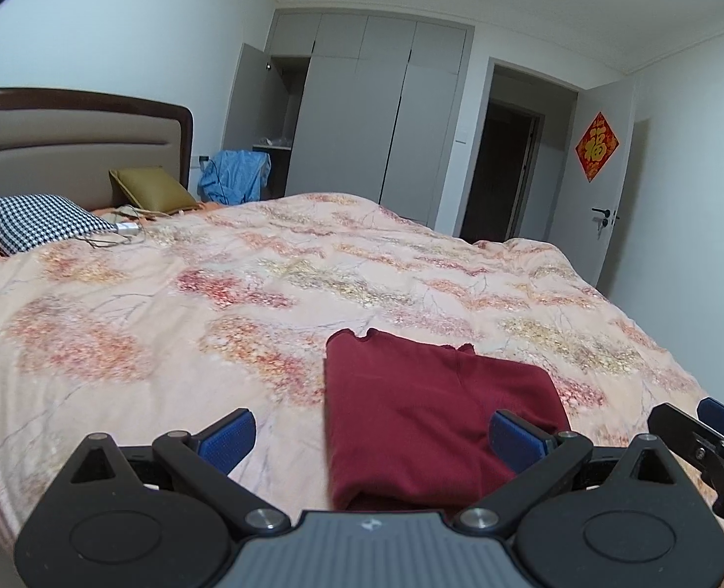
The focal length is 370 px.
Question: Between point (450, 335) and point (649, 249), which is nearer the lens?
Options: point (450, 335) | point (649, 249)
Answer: point (450, 335)

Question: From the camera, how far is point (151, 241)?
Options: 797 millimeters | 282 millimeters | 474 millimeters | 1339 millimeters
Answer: 797 millimeters

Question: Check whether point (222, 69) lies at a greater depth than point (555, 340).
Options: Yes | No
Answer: Yes

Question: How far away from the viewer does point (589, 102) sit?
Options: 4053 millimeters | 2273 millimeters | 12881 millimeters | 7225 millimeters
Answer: 2273 millimeters

